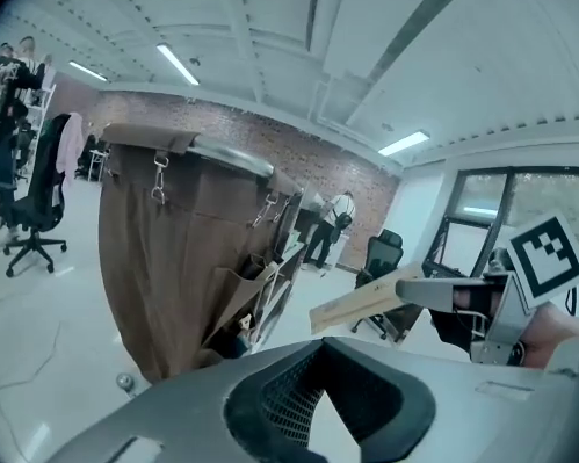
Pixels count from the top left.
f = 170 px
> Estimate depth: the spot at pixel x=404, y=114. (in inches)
78.6
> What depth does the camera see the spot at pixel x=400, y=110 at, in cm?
196.0
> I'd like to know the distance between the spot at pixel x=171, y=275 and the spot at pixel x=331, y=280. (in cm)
271.5
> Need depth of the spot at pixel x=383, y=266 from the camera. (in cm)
192.8
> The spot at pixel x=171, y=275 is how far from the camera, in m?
0.223
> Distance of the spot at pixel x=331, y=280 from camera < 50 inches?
No.
